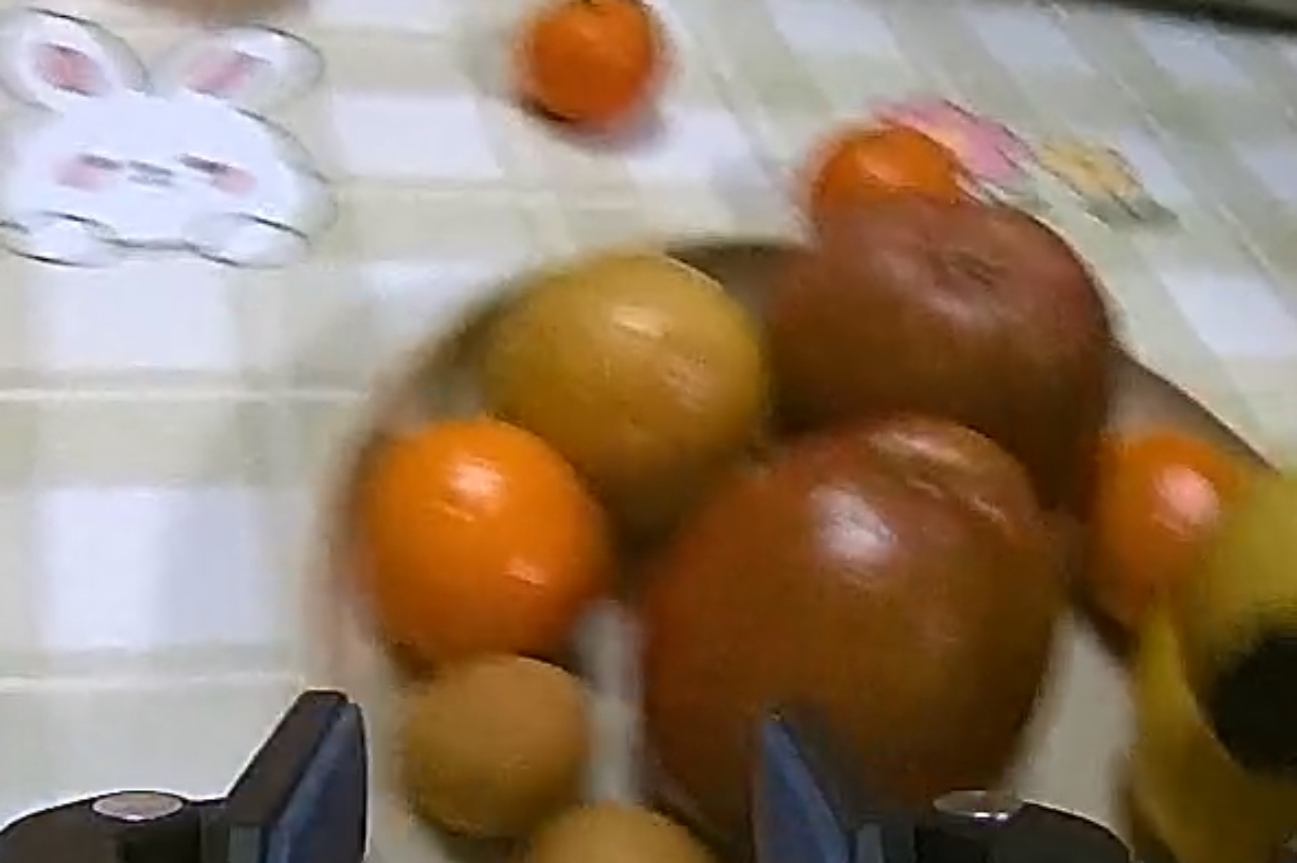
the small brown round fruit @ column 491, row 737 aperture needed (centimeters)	2.6
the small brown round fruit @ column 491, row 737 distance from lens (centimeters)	21.5
